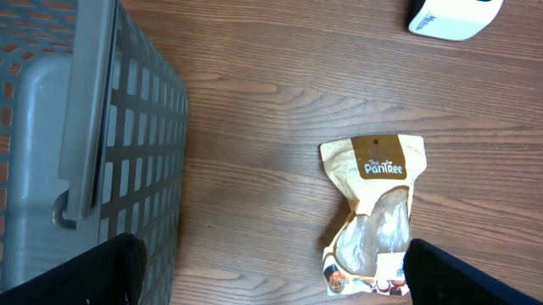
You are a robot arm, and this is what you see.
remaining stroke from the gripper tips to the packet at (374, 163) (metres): 0.260
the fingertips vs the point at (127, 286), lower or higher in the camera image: higher
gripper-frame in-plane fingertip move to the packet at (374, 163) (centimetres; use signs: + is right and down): (13.8, 10.5)
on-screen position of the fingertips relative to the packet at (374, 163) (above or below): below
